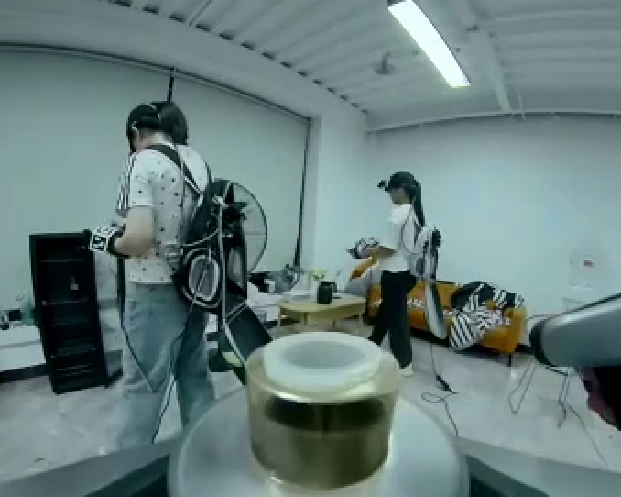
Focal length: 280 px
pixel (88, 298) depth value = 1.55 m
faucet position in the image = not in frame
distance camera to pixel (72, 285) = 1.54 m
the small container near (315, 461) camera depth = 0.05 m
